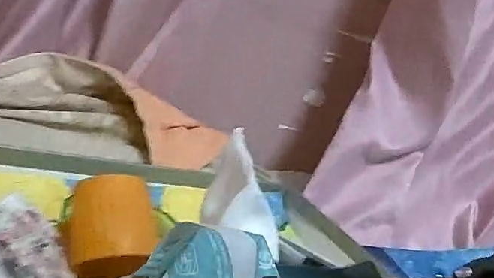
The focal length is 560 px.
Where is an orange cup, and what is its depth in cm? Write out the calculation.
Pixel: (113, 223)
Edge pixels: (65, 226), (157, 226)
Apparent size = 157 - 65 = 92 px
Physical size ~ 4.6 cm
Depth = focal length * physical size / apparent size = 560 * 4.6 / 92 = 28.0 cm
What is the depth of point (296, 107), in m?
0.716
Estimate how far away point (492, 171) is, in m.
0.642
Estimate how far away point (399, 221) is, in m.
0.590
